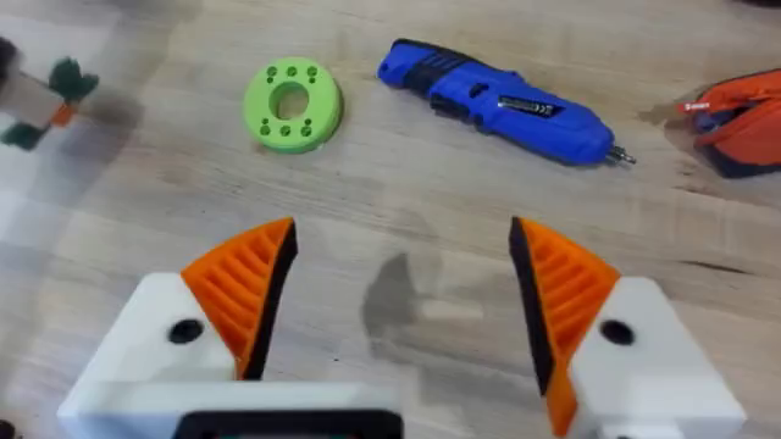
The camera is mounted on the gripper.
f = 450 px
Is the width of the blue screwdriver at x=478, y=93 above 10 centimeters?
No.

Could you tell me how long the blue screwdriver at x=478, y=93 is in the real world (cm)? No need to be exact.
I'd guess 22 centimeters.

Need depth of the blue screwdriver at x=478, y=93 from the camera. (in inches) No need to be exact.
Approximately 14 inches.

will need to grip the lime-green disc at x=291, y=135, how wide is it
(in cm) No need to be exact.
The lime-green disc at x=291, y=135: about 9 centimeters.

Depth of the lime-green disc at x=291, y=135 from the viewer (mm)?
Around 397 millimeters.

